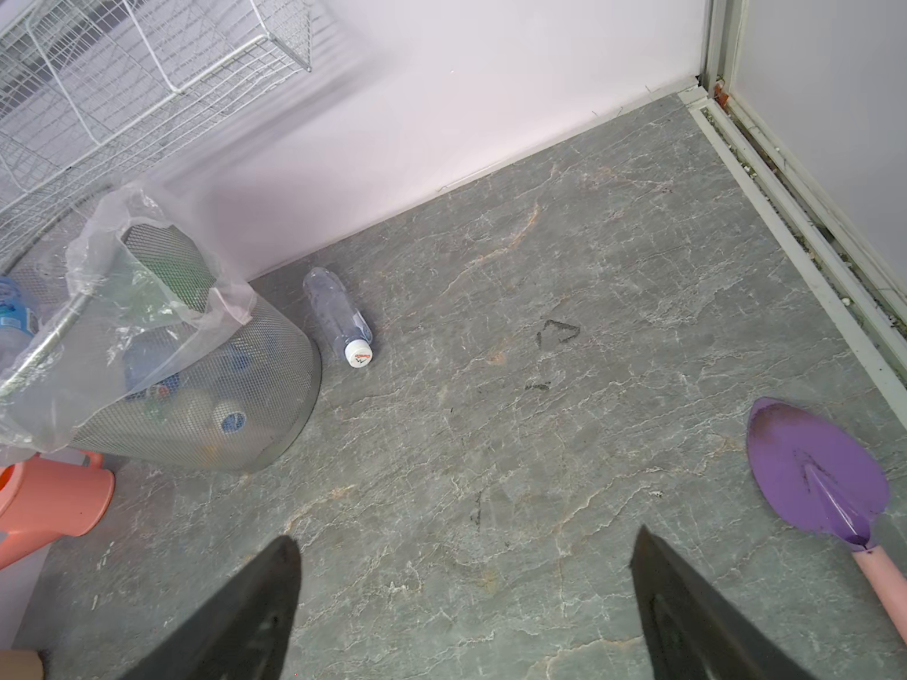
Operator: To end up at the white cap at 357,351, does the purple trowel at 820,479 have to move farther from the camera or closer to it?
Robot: Farther.
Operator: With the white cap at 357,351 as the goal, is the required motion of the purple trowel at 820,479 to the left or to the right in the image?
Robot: Left.
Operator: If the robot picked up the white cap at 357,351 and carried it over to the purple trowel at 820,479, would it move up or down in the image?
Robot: Down.
